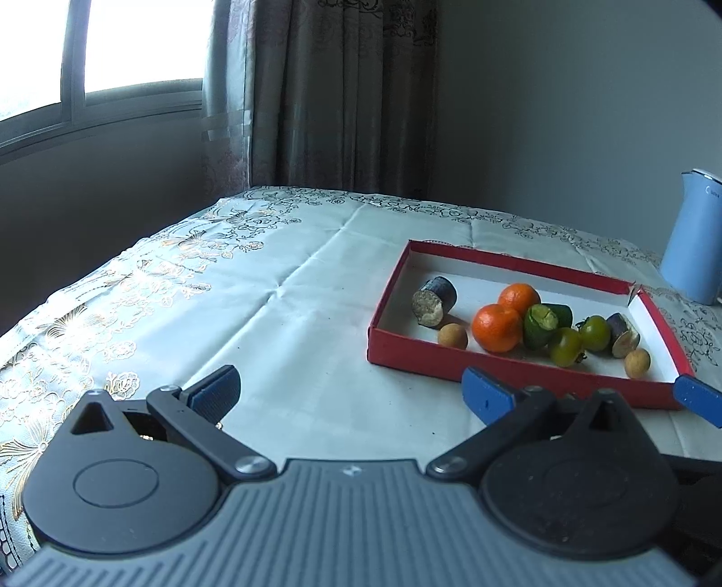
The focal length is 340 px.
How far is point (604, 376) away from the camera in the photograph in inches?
7.52

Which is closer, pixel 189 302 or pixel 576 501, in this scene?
pixel 576 501

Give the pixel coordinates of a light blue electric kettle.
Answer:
(697, 235)

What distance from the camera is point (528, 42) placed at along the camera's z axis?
0.86m

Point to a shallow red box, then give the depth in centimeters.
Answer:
(519,267), 36.5 centimeters

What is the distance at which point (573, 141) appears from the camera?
0.92 m

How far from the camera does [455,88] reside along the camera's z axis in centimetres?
112.6

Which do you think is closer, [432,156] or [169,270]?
[169,270]

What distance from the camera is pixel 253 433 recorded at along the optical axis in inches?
7.59

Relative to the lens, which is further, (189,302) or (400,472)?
(189,302)

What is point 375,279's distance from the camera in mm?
374

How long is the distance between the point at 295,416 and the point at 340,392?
0.04 meters

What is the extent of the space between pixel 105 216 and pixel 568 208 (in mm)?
1459

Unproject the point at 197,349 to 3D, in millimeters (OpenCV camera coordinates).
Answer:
(-128, 53, 258)

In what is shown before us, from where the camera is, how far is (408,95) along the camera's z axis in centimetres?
109.8

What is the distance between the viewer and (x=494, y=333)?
0.26 m

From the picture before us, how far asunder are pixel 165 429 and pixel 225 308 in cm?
25.0

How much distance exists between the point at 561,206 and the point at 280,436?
1238 millimetres

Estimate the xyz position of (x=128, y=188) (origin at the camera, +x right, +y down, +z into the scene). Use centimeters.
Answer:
(-56.5, -24.8, 69.2)
